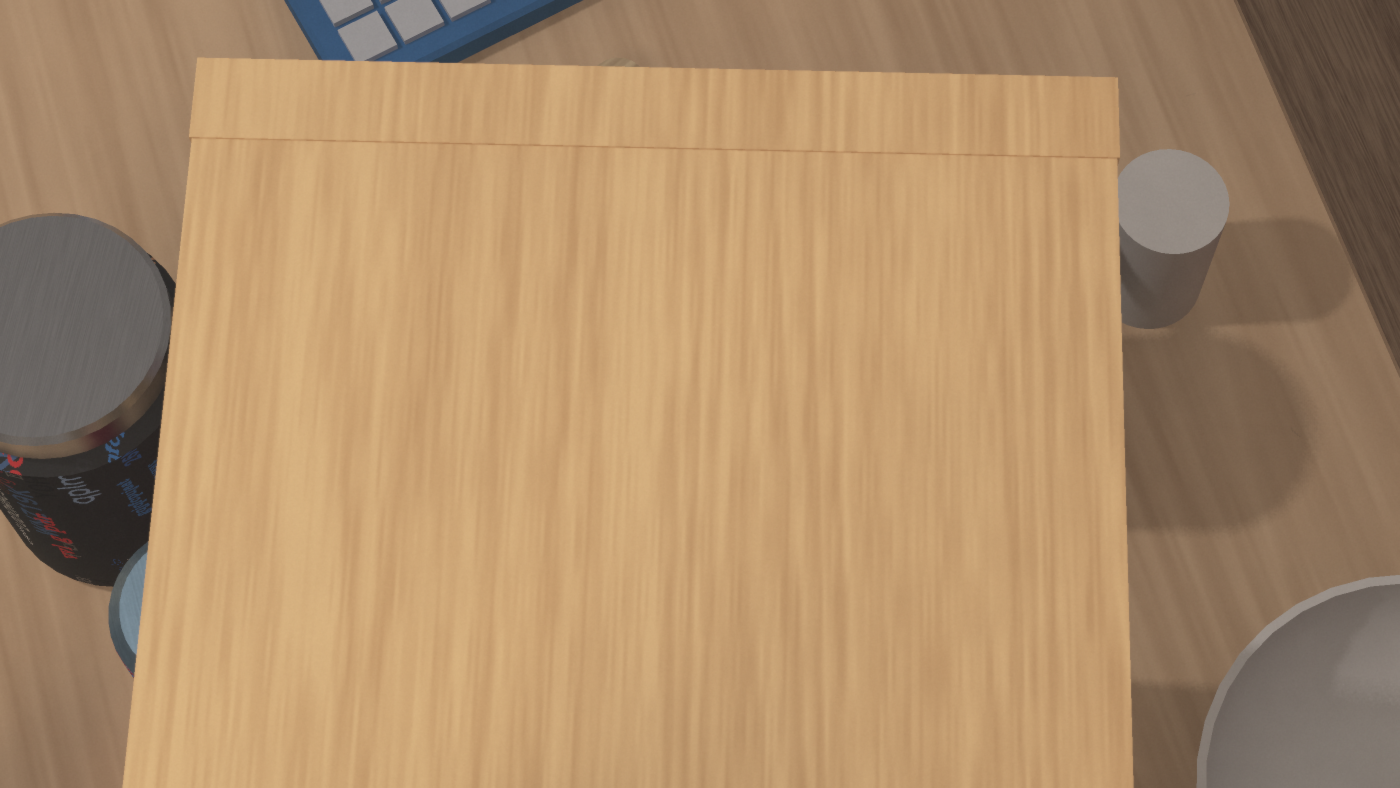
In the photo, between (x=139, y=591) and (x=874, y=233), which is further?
(x=139, y=591)

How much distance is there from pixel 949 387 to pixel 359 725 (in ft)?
0.423

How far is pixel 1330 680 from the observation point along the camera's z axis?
0.952 m

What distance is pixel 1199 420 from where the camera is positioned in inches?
39.39

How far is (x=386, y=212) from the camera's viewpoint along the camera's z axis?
0.569m

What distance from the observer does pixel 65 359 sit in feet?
2.850

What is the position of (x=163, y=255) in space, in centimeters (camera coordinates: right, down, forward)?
(-19.1, -4.9, 102.8)

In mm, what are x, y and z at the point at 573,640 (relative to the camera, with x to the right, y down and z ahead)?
(-23, 46, 536)

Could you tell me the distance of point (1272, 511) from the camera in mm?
988

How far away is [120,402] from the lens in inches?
33.99

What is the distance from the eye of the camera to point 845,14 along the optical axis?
106.1 cm

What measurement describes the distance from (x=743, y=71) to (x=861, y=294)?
5.4 centimetres

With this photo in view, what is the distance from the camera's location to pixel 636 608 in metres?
0.538

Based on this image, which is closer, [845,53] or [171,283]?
[171,283]

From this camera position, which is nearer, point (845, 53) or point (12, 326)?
point (12, 326)

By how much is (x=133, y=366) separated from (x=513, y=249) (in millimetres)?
331

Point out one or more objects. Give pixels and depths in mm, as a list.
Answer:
- cylinder (1167, 234): 957 mm

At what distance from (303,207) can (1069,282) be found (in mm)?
151
